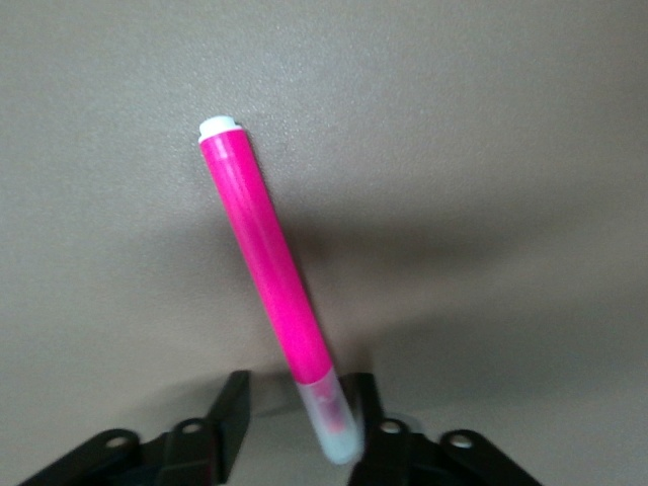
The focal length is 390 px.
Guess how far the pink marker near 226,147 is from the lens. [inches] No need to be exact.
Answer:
5 in.
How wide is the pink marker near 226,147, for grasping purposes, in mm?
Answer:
14 mm.
